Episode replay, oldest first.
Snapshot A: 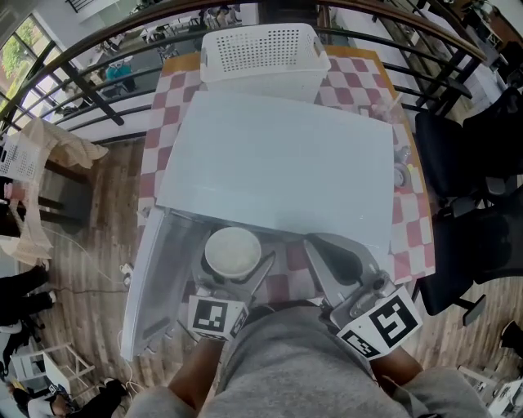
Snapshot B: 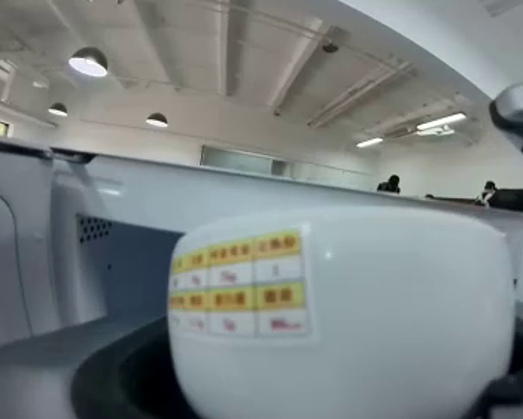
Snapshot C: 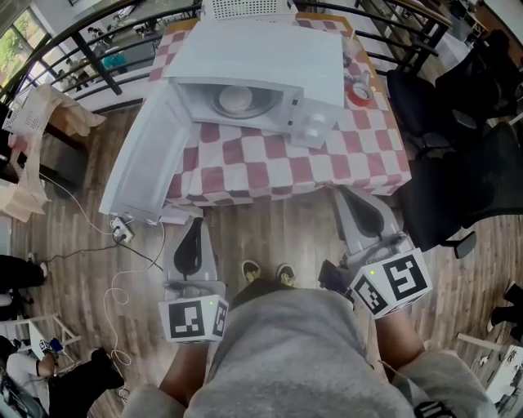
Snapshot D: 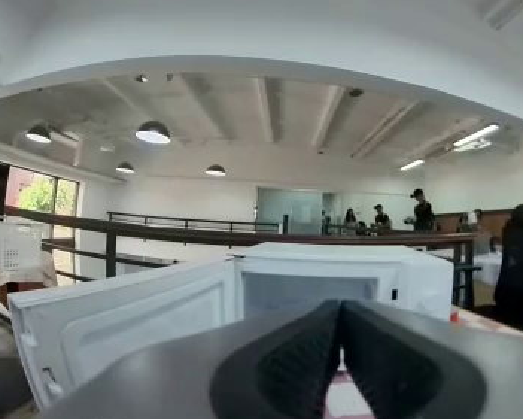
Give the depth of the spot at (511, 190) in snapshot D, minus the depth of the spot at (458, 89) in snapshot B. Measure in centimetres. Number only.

161

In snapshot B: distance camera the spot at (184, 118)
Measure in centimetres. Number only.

626

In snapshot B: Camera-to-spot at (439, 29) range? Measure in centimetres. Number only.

106

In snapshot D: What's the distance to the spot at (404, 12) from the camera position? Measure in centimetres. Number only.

132

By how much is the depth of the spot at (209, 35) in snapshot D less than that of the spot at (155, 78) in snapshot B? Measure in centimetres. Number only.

395

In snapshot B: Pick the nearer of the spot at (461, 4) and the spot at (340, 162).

spot at (461, 4)

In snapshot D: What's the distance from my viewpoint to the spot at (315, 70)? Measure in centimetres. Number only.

143

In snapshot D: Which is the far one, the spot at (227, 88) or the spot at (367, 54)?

spot at (227, 88)

